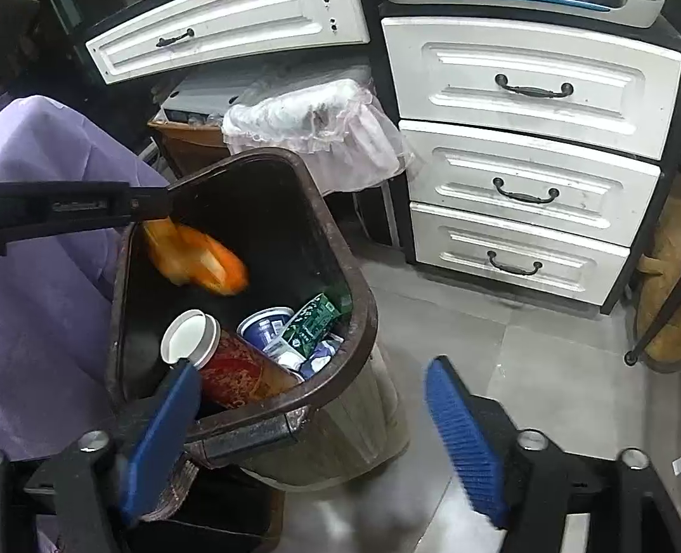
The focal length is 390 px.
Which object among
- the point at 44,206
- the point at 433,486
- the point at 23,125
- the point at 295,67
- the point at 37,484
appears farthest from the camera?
the point at 295,67

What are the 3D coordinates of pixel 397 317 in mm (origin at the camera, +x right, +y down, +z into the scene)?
(127, 91, 864)

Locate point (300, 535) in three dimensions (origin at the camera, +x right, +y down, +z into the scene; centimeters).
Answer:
(-6.5, 49.1, 61.7)

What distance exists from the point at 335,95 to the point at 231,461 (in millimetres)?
549

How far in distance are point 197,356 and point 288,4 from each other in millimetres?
514

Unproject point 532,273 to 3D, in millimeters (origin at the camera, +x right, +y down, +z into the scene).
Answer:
(364, -3, 674)

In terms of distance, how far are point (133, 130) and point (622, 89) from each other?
5.903 ft

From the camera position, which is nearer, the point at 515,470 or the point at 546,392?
the point at 515,470

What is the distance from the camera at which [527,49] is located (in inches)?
15.85

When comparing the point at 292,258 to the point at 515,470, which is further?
the point at 292,258

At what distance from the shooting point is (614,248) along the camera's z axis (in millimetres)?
556

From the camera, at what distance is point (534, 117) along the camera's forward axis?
1.556 feet

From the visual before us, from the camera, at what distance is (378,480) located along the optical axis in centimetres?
65.9

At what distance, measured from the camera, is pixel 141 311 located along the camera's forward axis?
337mm

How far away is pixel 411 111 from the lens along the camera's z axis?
22.48 inches

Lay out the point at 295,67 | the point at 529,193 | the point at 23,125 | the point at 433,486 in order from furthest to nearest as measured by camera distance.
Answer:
the point at 295,67 > the point at 433,486 > the point at 529,193 > the point at 23,125

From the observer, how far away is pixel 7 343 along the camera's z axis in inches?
7.35

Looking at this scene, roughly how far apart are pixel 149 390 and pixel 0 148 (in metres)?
0.247

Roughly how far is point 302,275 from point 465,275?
1.597 feet

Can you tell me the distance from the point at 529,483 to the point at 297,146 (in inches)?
26.82

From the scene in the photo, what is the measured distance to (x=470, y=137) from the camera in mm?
545

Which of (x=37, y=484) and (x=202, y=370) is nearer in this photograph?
(x=37, y=484)

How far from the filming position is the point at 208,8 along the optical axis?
1.771 ft
